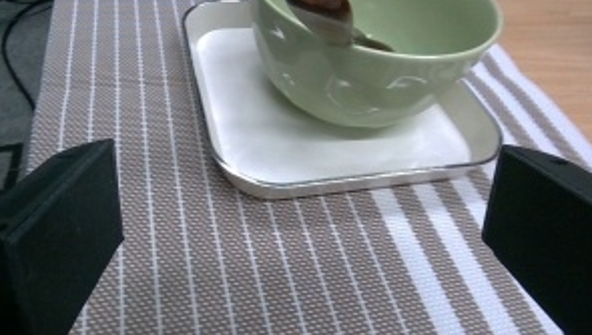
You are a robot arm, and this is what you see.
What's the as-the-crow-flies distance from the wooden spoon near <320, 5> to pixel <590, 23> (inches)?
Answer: ~13.1 in
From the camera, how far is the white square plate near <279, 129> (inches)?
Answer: Its depth is about 8.9 in.
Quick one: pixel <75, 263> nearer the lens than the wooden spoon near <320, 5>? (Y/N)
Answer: Y.
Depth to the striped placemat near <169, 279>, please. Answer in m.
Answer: Somewhere near 0.166 m.
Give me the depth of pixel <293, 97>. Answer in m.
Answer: 0.212 m or so.
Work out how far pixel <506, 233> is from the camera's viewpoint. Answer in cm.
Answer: Looks like 9.6 cm.
